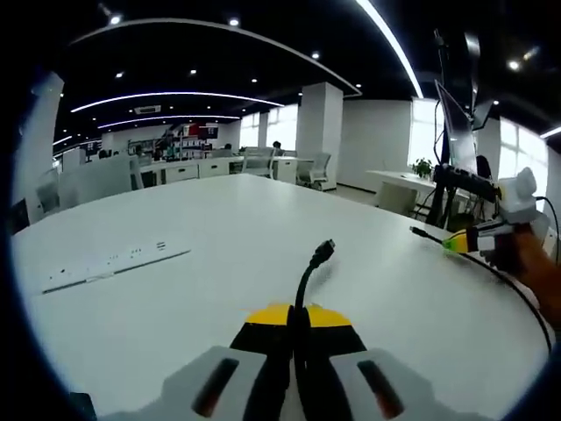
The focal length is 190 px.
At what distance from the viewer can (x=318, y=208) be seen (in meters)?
0.428

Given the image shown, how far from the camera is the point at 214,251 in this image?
227 millimetres

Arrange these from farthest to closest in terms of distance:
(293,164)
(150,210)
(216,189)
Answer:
(293,164) > (216,189) > (150,210)

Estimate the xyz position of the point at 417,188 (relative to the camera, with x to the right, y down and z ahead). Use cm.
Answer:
(115.1, -25.3, 140.4)

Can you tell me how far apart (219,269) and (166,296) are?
0.235ft

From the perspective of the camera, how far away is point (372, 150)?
4312mm

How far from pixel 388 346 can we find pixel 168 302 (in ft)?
0.651

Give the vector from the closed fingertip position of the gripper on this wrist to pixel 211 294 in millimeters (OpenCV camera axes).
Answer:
(-76, 26, 31)

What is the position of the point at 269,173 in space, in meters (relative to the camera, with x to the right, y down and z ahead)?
(-0.326, -0.597, 2.540)

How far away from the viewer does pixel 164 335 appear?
98 mm

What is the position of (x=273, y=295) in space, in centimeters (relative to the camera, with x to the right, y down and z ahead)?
(-1.8, 7.6, 16.5)

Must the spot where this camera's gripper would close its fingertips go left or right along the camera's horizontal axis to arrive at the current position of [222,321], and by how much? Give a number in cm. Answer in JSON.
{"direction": "left", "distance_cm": 5.6}

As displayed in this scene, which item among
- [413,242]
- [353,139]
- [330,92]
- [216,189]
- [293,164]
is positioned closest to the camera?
[413,242]

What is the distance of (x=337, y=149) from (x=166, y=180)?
3.751 metres

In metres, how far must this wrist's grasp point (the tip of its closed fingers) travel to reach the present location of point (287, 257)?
0.105

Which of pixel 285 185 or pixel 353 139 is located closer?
pixel 285 185

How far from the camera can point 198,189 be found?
0.551 meters

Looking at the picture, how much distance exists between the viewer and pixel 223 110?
18.480 feet

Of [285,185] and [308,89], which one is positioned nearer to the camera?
[285,185]

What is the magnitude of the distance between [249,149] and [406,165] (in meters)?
3.676

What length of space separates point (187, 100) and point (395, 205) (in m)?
6.148

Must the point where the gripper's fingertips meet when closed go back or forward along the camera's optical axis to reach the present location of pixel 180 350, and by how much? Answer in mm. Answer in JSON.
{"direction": "back", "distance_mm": 34}

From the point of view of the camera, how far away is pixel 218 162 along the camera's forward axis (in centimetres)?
206.2

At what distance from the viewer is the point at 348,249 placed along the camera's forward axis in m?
0.256

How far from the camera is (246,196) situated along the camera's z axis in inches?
19.21

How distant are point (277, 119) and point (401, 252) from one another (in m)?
6.211

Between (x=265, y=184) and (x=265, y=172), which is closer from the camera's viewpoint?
(x=265, y=184)
